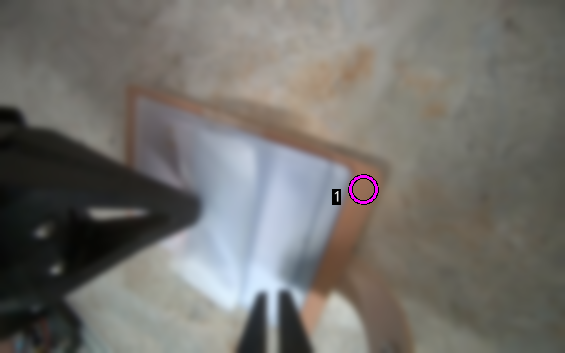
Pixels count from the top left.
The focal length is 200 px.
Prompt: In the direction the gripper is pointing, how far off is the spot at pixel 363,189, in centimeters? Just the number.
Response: 1.8

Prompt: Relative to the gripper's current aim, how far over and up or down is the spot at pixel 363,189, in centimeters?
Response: right: 4.3, up: 4.8

